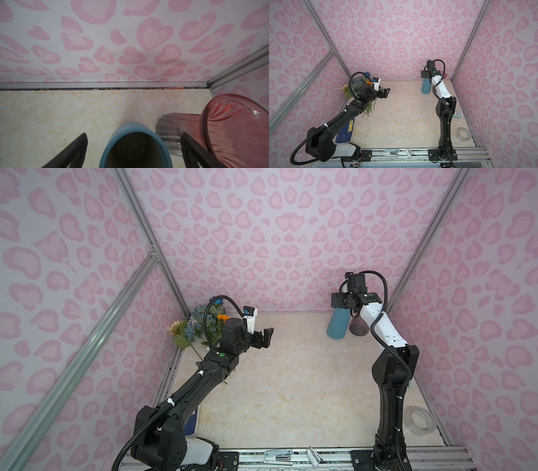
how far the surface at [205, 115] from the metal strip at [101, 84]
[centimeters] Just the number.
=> 32.4
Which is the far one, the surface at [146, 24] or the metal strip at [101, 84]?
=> metal strip at [101, 84]
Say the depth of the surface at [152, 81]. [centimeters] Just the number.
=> 37.9
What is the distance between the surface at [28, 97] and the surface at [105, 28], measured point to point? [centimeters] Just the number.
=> 35.7
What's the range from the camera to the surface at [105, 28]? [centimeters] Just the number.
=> 18.0
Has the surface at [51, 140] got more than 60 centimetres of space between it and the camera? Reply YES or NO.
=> NO.
